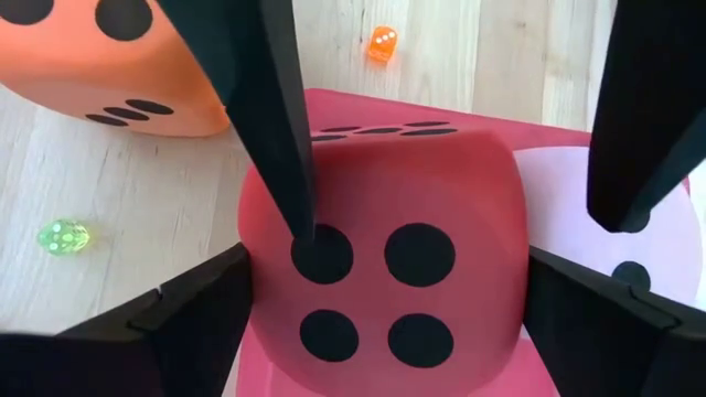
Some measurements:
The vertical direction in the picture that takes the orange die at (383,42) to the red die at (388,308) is down.
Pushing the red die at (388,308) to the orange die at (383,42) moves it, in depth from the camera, farther
